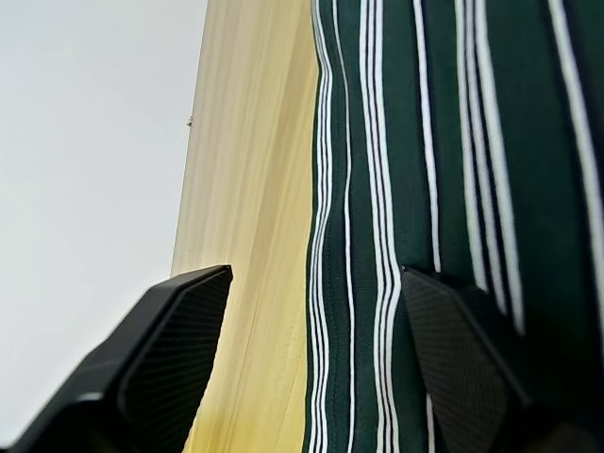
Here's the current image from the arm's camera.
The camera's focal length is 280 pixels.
Seen from the camera, the spot at pixel <533, 309> lies at a depth of 61 mm.
From the look of it, the spot at pixel <314, 189> is 152 mm from the camera.
Measured from the camera, the spot at pixel <63, 93> is 506 mm away.
The spot at pixel <167, 77> has a depth from the camera of 577 mm.
Seen from the camera, the spot at pixel <398, 194> lies at a depth of 96 mm.
The spot at pixel <341, 58> appears at a camera distance of 139 mm.
The camera's distance to the spot at pixel <327, 167> comes out to 143 mm.
